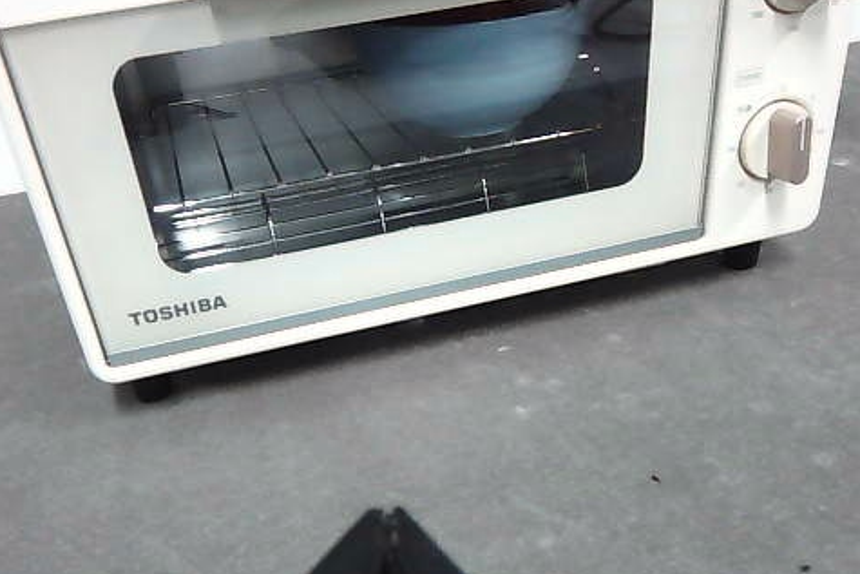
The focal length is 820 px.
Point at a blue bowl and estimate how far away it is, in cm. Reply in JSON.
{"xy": [471, 69], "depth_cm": 34.4}
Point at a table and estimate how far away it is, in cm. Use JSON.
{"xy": [663, 477], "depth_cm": 31.7}
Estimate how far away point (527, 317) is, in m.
0.43
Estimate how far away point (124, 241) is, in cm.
34.4
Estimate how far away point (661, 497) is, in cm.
30.9
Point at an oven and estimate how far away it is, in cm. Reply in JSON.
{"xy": [64, 169], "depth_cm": 32.4}
